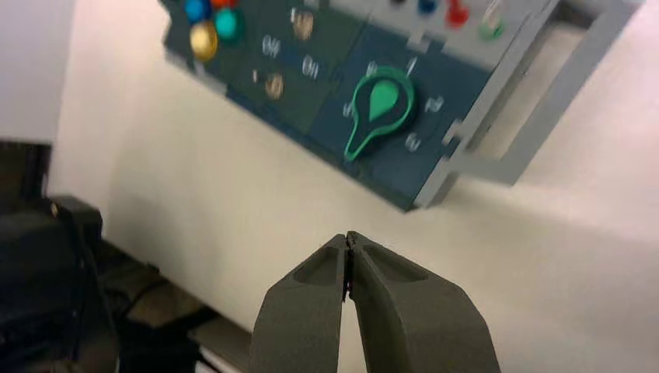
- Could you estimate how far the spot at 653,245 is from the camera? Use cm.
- 22.9 centimeters
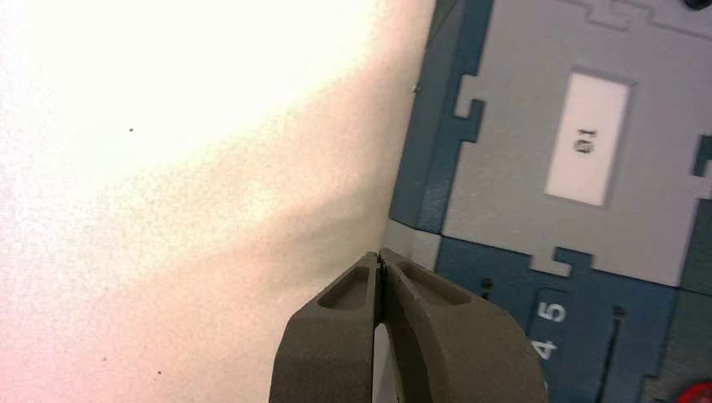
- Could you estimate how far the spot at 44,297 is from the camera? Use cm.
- 20.8 centimeters
